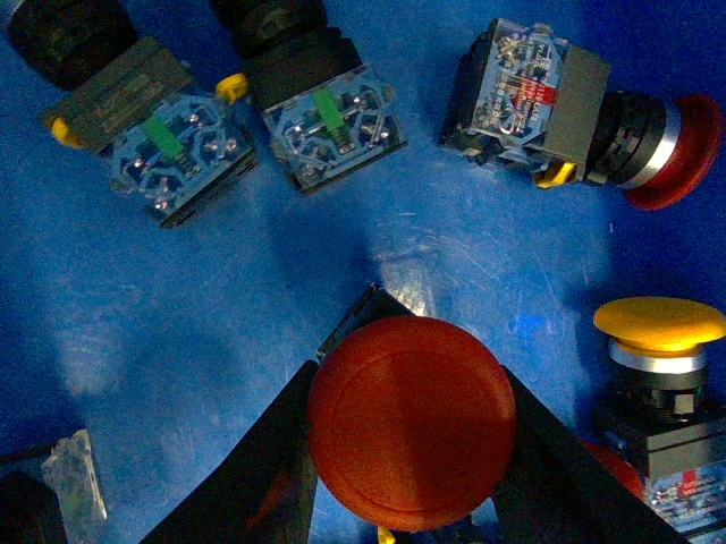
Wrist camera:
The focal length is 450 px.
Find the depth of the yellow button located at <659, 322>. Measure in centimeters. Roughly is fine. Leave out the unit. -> 14
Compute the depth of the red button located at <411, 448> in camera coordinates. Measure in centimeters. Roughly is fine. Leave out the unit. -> 8
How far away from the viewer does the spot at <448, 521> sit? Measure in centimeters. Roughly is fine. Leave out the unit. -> 8
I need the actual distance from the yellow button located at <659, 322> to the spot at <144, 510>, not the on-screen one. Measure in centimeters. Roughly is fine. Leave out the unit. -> 18
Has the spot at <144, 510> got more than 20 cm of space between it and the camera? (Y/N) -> N
